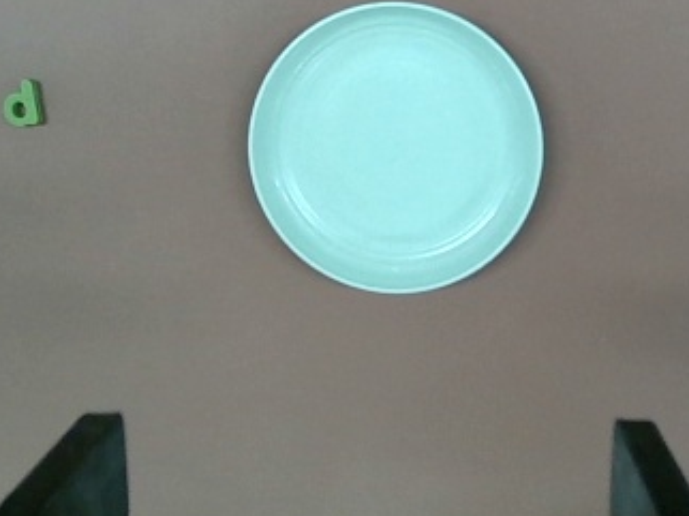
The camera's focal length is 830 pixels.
* **the blue plate located at (394, 123) forward distance from tips along the gripper's pointing direction:** 412 millimeters
